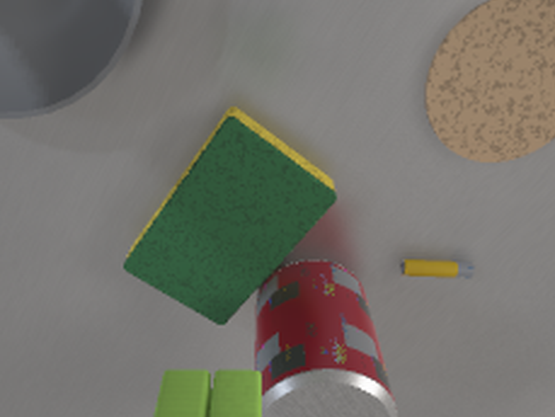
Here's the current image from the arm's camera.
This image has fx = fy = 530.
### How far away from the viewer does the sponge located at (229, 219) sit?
29.7 cm.

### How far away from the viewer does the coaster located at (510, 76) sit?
28.9 cm.

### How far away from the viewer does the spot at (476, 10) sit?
27.6 cm.

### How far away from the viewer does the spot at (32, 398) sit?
38.7 cm.

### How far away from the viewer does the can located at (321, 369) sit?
24.1 cm.

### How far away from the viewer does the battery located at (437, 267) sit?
33.1 cm.

